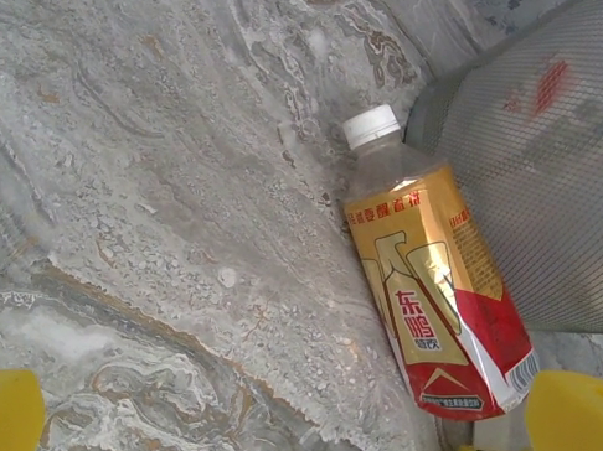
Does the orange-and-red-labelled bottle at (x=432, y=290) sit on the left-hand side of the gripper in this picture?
no
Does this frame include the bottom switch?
no
